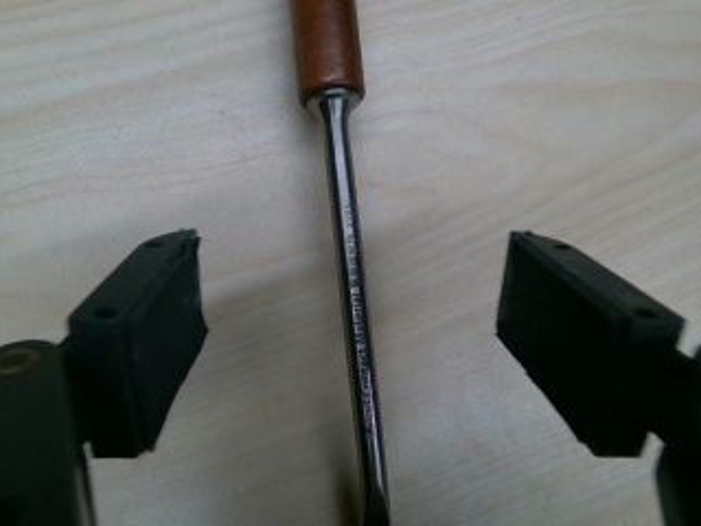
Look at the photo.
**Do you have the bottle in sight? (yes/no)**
No.

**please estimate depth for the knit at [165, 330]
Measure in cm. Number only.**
Knit not found.

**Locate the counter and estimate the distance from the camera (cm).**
[23, 132], 12.2 cm

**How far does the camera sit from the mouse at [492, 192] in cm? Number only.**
Mouse not found.

